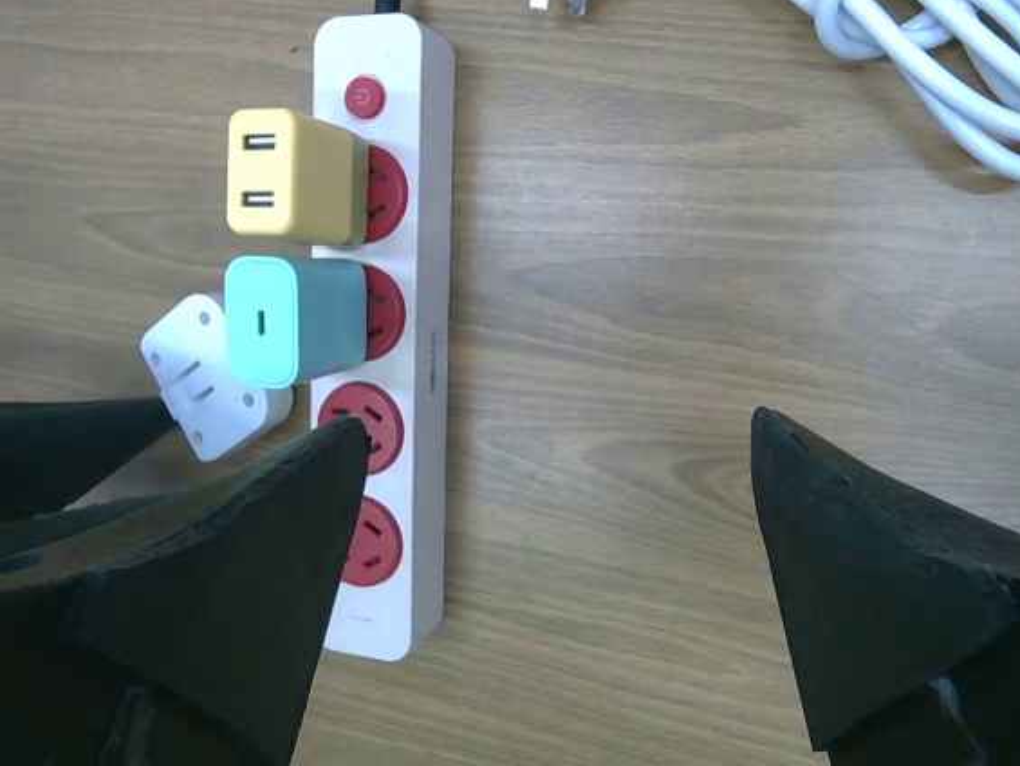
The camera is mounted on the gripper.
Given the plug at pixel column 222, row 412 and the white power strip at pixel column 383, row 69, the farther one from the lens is the plug.
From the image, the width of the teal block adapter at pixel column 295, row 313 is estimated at 4.6 centimeters.
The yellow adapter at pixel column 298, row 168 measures 4.7 centimeters across.
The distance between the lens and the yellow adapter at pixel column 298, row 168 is 22.3 centimeters.
